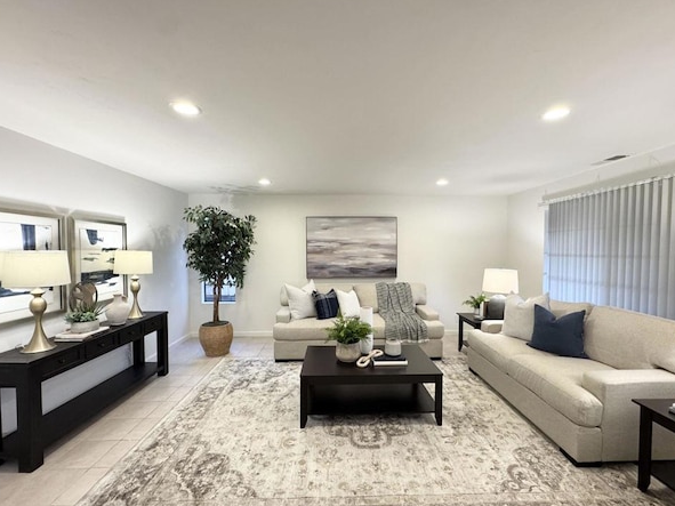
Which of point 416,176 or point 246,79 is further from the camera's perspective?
point 416,176

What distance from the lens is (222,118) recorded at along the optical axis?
222 centimetres

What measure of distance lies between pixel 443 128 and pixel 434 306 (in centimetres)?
362

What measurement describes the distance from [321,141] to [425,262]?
10.9 ft

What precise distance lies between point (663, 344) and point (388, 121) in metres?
2.51

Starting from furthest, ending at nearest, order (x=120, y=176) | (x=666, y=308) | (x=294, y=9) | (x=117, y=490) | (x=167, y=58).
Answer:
1. (x=120, y=176)
2. (x=666, y=308)
3. (x=117, y=490)
4. (x=167, y=58)
5. (x=294, y=9)

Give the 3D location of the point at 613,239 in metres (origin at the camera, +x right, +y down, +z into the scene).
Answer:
(2.80, -0.14, 3.20)

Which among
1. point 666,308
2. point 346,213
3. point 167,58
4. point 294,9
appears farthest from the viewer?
point 346,213

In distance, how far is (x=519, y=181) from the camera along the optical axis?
13.6 ft

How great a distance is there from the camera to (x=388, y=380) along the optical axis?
8.53 ft

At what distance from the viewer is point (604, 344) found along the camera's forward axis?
2.68 m

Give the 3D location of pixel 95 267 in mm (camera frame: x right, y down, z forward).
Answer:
(-2405, 150, 3253)

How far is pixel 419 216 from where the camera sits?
535cm

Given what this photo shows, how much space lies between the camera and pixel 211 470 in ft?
6.83

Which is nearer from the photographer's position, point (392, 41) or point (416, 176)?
point (392, 41)

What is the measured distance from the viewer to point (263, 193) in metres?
5.11

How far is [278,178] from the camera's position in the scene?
4.05 metres

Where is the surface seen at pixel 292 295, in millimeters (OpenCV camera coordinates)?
(-621, 596, 4528)

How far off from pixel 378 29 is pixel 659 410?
245 cm

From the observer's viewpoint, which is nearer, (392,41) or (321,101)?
(392,41)

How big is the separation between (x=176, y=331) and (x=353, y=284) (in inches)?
109

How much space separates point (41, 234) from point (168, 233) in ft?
6.57

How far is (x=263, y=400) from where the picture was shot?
10.0 feet
